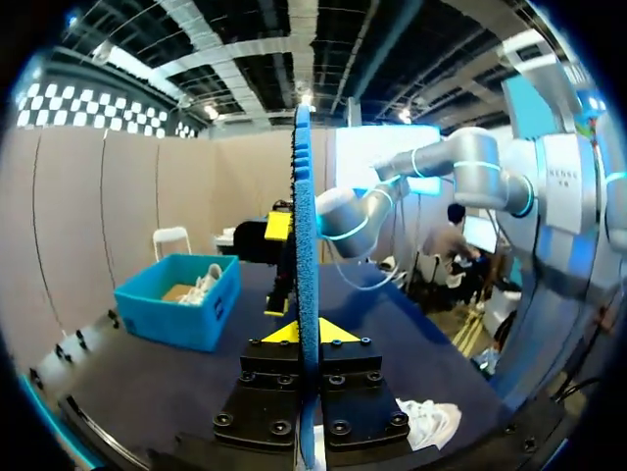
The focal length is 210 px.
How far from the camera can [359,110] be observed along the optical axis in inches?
191.83

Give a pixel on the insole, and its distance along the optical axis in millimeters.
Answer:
(303,225), 76 millimeters

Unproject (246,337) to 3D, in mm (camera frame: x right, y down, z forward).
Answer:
(-175, 259, 495)

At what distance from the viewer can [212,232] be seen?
265.3cm

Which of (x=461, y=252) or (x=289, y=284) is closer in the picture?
(x=289, y=284)

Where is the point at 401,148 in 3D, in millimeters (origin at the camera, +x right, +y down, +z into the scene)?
(804, -823, 1610)

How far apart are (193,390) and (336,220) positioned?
0.487m

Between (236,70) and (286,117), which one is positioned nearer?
(236,70)

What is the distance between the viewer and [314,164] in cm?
230.2

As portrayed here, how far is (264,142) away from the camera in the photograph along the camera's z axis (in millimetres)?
2282

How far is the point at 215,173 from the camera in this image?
8.056ft

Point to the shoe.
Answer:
(428, 421)

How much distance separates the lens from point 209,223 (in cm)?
258.3

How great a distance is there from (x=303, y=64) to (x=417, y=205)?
410.4cm

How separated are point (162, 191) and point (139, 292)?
200.6cm

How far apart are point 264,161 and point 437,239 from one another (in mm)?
2150

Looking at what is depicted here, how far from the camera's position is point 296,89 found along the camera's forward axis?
15.053 feet

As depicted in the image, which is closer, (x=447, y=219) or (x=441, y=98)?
(x=447, y=219)

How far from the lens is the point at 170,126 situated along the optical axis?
4.645 metres
